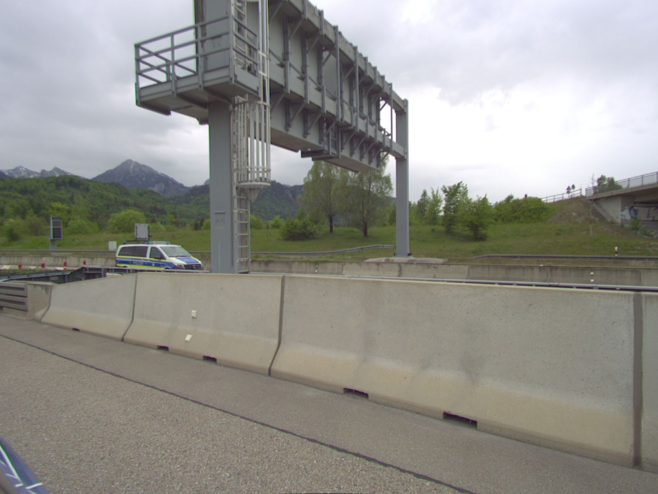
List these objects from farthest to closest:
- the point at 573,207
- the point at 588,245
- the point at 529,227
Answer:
the point at 573,207 → the point at 529,227 → the point at 588,245

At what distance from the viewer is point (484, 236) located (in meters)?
48.8

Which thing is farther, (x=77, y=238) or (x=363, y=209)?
(x=77, y=238)

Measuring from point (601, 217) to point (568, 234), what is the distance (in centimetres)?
869

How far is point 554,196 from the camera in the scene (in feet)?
221

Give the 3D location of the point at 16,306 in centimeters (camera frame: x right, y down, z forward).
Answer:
(-786, 144, 1028)

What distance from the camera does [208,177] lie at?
9.53m

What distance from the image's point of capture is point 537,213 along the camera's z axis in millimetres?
58376

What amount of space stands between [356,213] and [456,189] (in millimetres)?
13443

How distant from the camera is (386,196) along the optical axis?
49.8 metres

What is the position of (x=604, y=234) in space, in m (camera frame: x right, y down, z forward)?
(32.59, -1.51, 48.74)

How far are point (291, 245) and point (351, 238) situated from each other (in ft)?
26.0

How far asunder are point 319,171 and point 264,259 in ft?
101

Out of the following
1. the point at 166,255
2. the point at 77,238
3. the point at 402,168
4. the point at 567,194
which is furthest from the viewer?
the point at 77,238

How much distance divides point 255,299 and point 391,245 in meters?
44.1

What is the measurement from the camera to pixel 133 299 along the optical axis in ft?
23.0

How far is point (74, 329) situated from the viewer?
800 cm

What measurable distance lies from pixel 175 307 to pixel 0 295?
900cm

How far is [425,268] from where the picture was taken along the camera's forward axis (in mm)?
21691

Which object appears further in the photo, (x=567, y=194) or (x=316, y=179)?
(x=567, y=194)

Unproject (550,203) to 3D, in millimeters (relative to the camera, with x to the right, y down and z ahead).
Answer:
(35788, -6890, 66398)

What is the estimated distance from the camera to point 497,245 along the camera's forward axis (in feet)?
137

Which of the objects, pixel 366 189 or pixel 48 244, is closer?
pixel 366 189
